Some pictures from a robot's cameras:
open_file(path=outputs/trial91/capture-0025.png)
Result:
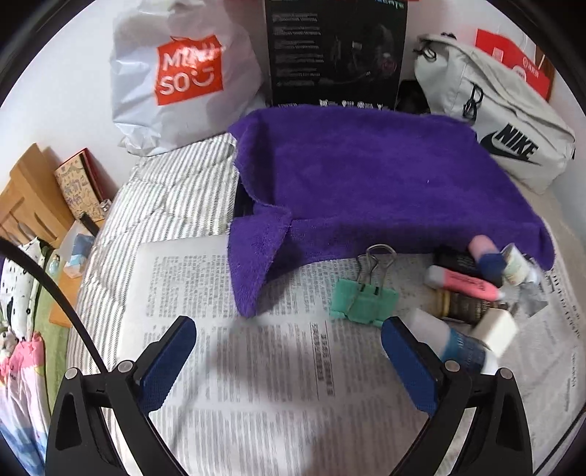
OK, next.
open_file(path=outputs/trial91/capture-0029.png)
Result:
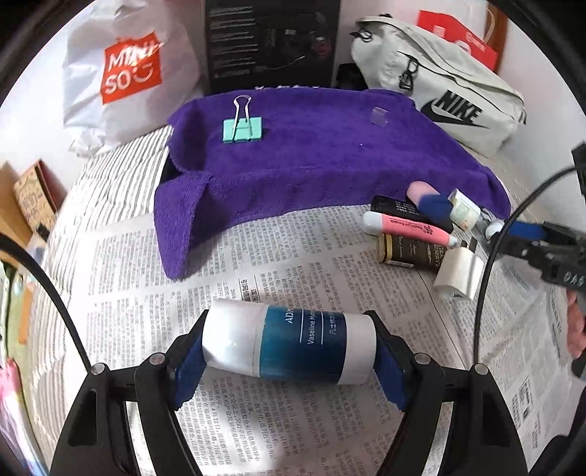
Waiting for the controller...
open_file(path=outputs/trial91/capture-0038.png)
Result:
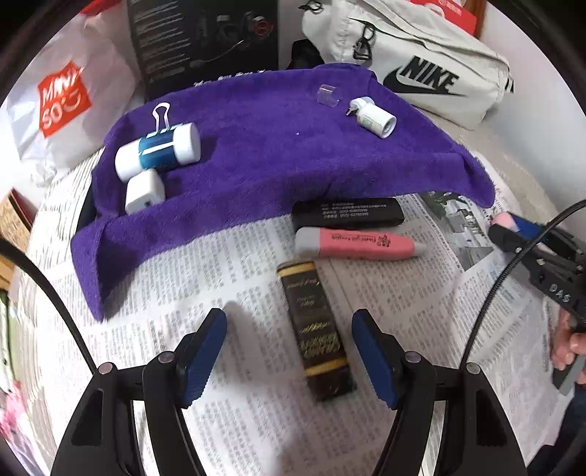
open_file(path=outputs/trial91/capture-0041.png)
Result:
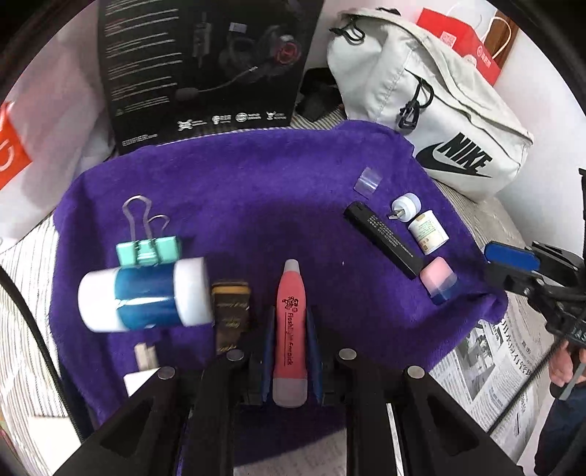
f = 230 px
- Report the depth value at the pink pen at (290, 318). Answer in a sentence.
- It's roughly 11.6 centimeters from the lens.
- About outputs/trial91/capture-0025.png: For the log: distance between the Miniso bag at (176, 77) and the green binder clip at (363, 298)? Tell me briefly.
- Close to 29.7 centimeters.
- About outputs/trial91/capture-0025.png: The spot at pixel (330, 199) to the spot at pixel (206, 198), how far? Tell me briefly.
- About 12.3 centimeters, straight-line.
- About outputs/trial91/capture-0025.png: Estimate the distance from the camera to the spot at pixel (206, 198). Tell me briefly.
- Maybe 21.3 centimeters.
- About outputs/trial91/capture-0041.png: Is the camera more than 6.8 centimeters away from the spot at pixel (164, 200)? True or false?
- true
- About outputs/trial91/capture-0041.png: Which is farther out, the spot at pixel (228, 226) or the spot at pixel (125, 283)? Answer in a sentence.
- The farther one is the spot at pixel (228, 226).
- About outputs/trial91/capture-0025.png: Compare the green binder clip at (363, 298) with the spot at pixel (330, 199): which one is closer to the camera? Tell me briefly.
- The green binder clip at (363, 298).
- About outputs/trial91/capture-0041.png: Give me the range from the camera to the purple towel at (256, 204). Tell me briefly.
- Approximately 17.0 centimeters.
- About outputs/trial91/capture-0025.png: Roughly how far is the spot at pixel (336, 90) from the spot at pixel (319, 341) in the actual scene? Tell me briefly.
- Roughly 34.6 centimeters.
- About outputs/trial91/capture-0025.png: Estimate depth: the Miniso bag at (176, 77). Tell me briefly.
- Approximately 17.6 centimeters.
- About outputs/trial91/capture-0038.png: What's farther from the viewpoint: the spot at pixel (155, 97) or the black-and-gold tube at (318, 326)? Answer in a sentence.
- The spot at pixel (155, 97) is farther.
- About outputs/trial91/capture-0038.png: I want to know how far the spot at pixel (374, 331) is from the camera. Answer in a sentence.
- It's about 9.0 centimeters away.
